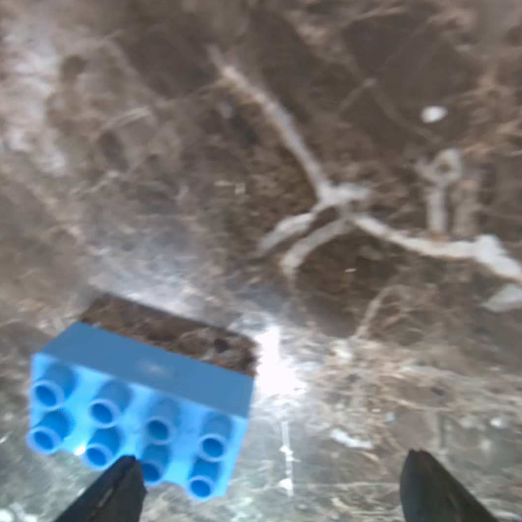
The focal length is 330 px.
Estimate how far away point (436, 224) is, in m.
0.093
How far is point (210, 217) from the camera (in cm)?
9.6
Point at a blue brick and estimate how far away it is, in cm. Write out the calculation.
Pixel: (120, 396)
Endpoints: (31, 379), (241, 443)
Span in the image = √((241 - 31)² + (443 - 379)²) = 220 px
Real span ≈ 6.2 cm
Distance from the camera = focal length × real span / span in the image = 330 × 6.2 / 220 = 9.3 cm
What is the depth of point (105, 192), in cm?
9.6
